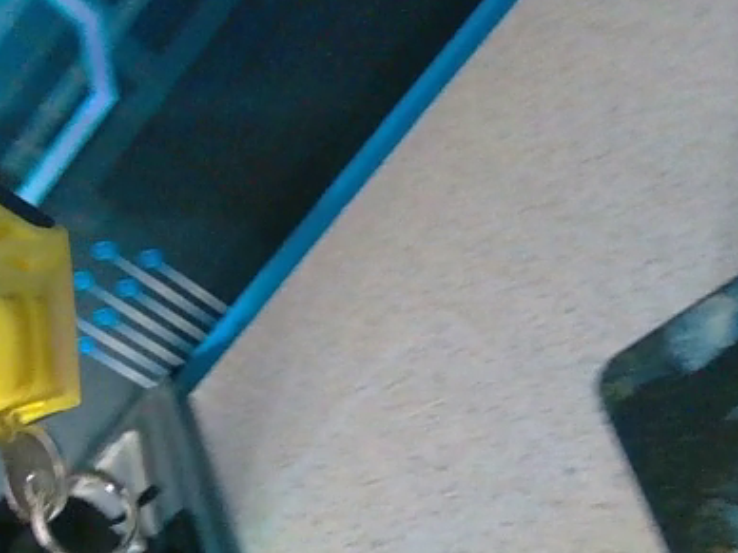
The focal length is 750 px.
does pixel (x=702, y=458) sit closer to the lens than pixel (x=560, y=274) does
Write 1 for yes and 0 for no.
1
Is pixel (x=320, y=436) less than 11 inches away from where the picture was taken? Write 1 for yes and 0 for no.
0
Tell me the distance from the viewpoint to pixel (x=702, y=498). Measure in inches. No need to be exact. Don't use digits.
Nine inches
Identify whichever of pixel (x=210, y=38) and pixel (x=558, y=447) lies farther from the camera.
Pixel (x=210, y=38)
